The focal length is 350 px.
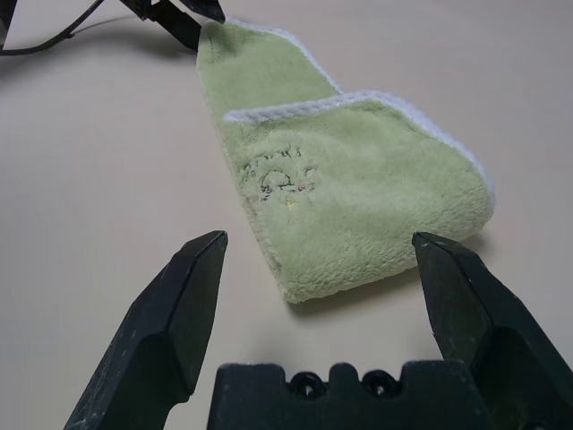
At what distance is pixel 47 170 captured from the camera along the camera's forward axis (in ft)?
0.762

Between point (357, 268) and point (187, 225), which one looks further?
point (187, 225)

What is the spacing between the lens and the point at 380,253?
5.63 inches

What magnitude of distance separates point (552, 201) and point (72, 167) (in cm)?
32.9

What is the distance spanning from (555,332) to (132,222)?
231mm

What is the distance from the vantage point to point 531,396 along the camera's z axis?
2.72 inches

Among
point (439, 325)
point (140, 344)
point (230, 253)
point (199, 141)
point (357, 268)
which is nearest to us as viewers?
point (140, 344)

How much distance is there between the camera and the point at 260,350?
160 millimetres

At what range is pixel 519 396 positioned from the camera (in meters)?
0.072

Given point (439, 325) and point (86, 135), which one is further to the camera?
point (86, 135)

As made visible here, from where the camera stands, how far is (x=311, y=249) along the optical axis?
0.143 meters

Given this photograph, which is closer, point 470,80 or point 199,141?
point 199,141

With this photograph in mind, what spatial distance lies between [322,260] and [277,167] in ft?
0.197

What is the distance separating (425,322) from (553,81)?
0.355m

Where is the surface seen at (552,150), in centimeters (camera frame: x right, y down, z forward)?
(21.9, -5.3, 28.5)

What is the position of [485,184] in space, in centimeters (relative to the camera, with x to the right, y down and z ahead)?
(8.7, -1.3, 15.2)

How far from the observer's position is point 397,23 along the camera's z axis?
468 mm

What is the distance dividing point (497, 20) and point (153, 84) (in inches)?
19.37

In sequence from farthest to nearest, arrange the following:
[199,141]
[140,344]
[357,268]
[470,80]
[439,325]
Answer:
[470,80], [199,141], [357,268], [439,325], [140,344]

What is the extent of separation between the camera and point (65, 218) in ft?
0.674

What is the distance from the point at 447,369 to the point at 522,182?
0.245 m

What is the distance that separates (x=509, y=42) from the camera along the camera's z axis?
449 mm

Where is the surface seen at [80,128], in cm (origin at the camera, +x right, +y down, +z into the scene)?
(-15.4, -6.7, 26.6)
